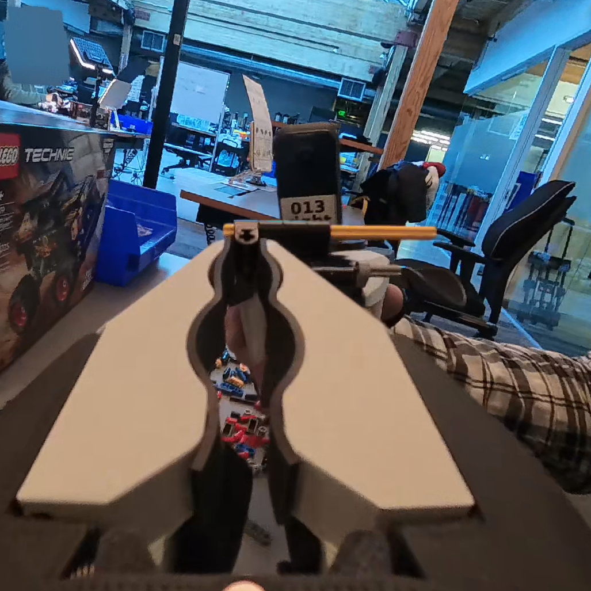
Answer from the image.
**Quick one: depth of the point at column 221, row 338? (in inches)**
4.2

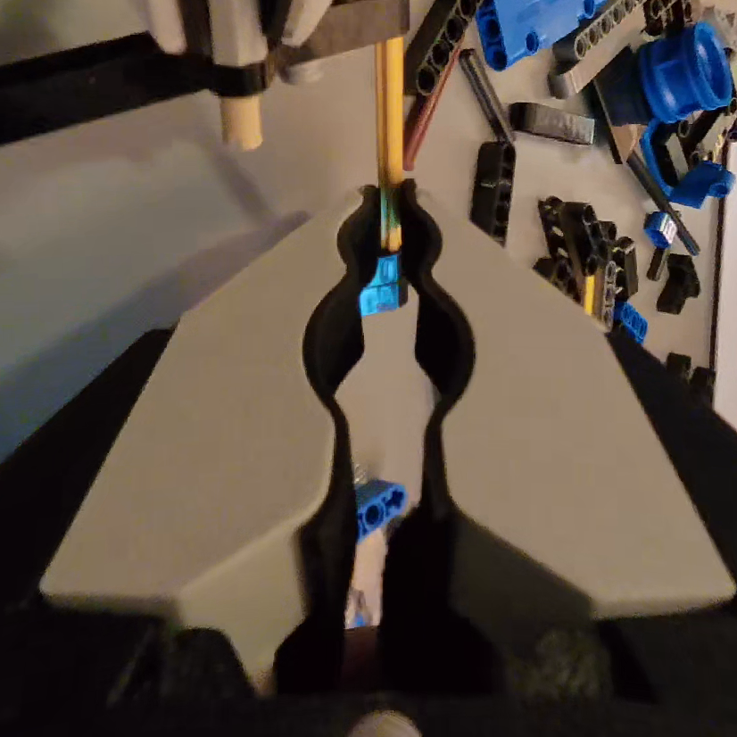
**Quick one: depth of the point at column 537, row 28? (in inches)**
7.3

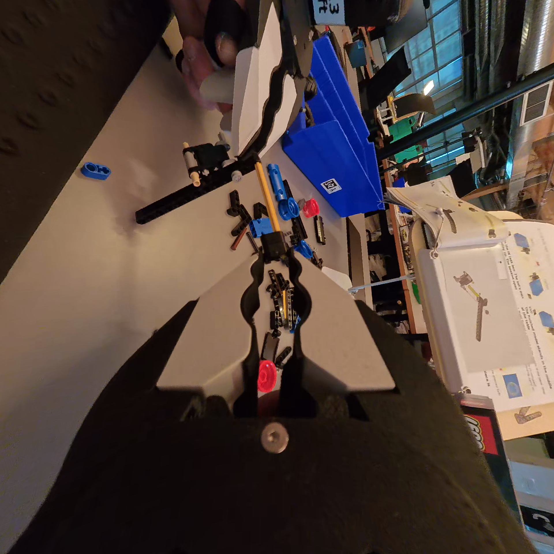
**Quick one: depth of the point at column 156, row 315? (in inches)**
7.2

